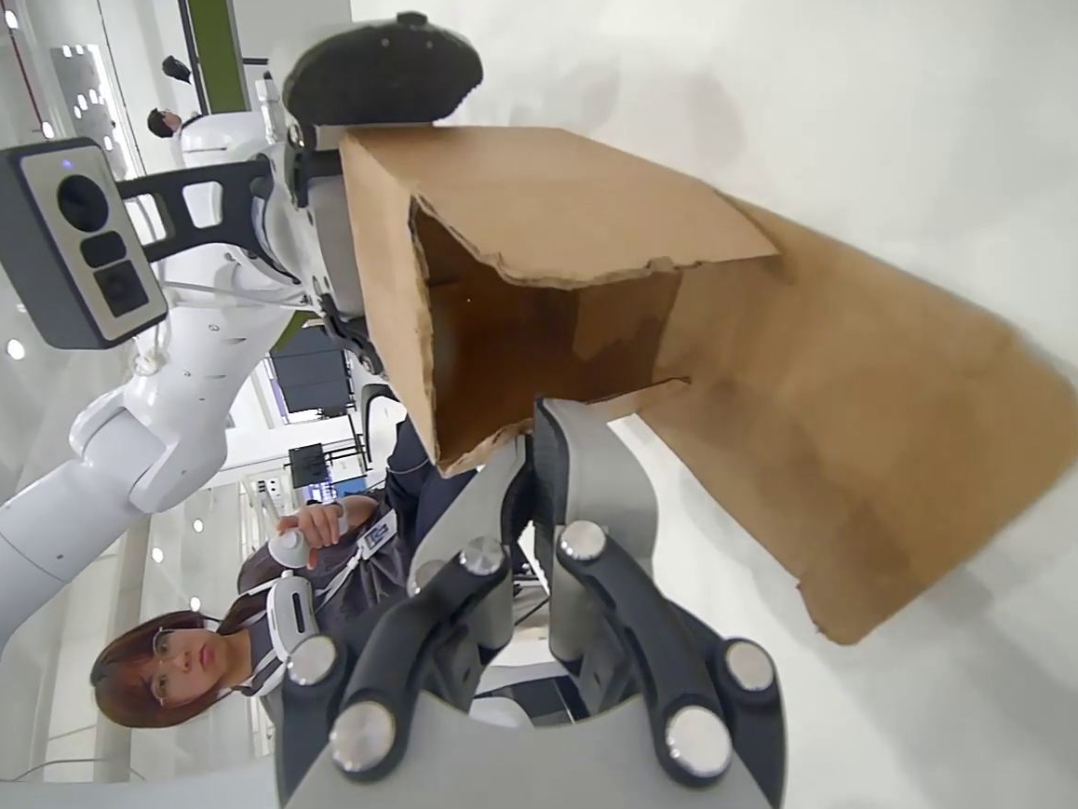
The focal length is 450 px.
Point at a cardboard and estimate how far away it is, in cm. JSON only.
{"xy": [863, 417], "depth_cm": 9.2}
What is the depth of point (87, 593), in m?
4.01
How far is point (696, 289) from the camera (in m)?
0.13
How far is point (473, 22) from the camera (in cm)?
20.4
